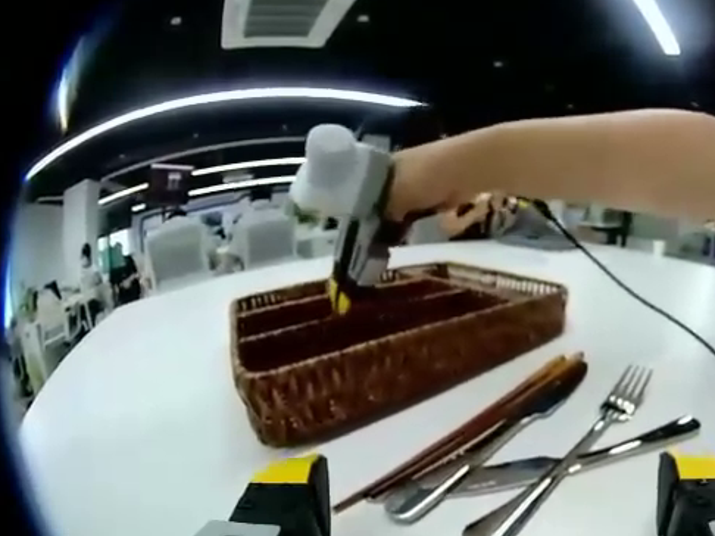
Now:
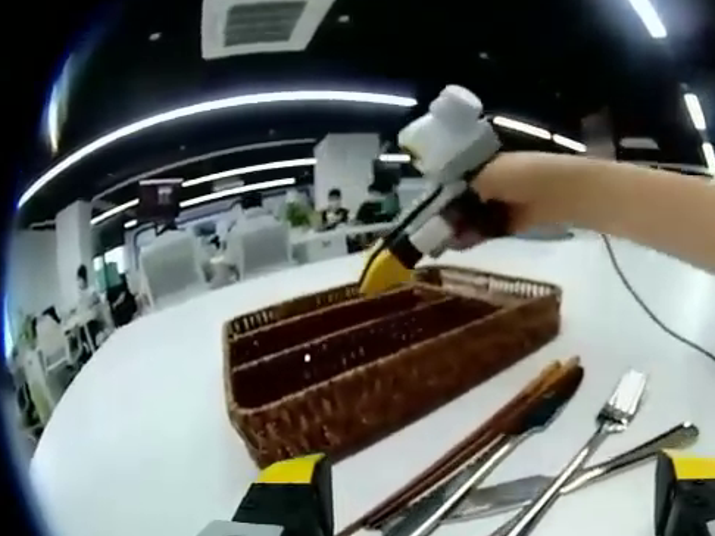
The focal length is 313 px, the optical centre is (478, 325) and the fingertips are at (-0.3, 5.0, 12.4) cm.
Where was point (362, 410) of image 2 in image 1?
[370, 385]
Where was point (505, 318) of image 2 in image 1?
[513, 310]
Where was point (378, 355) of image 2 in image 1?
[389, 333]
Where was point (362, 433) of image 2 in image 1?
[368, 410]
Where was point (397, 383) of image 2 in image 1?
[407, 361]
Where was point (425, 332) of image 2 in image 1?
[435, 317]
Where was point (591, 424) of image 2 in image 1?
[595, 413]
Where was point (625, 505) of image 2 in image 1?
[631, 489]
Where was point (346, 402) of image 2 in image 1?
[355, 376]
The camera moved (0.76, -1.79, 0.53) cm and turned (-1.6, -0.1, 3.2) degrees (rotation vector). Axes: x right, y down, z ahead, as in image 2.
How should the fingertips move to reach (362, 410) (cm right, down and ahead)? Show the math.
Match in image 1: (370, 385)
Lens distortion: too large to triangulate
Depth ≈ 19.1 cm
Right of the camera ≈ -7.7 cm
Down from the camera ≈ 5.6 cm
From the fingertips = (right, down, depth) - fingertips = (-7.7, 5.6, 19.1) - (-0.3, 5.0, 12.4) = (-7.4, 0.6, 6.7) cm
Is that point where the fingertips would close? no
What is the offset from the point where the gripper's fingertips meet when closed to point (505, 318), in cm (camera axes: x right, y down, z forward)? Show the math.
Match in image 1: (513, 310)
Lens distortion: small
Corrected for the turn = (513, 310) rotated by (1.6, 0.1, -3.2) degrees = (512, 299)
Disparity in y = 299 - 318 = -19 px
Pixels from centre = 299 - 325 = -26 px
Depth = (focal length × move down - pixels from centre × move ahead) / disparity = (313 × (-1.79) - (-26) × 0.53) / (-19) = (-560.27 - (-13.78)) / (-19) = -546.49 / (-19) = 28.8 cm
Right of the camera = (x - centre x) × depth / focal length = (505 - 478) × 28.8 / 313 = 2.5 cm
Down from the camera = (y - centre y) × depth / focal length = (318 - 325) × 28.8 / 313 = -0.6 cm
From the fingertips = (right, down, depth) - fingertips = (2.5, -0.6, 28.8) - (-0.3, 5.0, 12.4) = (2.8, -5.6, 16.4) cm
Is that point where the fingertips would close? no
